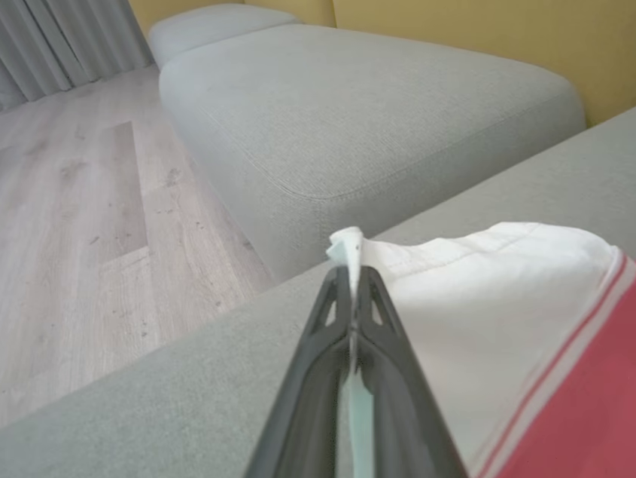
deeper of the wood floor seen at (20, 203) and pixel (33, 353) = the wood floor seen at (20, 203)
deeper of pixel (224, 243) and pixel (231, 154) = pixel (224, 243)
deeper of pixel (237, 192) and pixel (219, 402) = pixel (237, 192)
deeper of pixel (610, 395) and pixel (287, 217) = pixel (287, 217)
